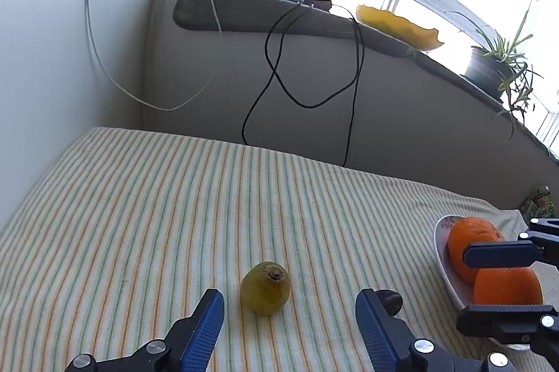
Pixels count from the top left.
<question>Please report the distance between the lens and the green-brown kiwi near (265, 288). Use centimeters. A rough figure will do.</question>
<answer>16 centimeters.</answer>
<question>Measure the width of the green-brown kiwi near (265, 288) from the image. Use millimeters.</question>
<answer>30 millimeters.</answer>
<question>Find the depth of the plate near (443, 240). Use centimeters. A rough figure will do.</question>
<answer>24 centimeters.</answer>
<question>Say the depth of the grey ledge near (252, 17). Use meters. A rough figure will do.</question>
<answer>0.34 meters.</answer>
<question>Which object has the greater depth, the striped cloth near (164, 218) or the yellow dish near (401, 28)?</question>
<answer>The yellow dish.</answer>
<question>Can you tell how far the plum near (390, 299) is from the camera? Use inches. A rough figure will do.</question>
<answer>7 inches.</answer>
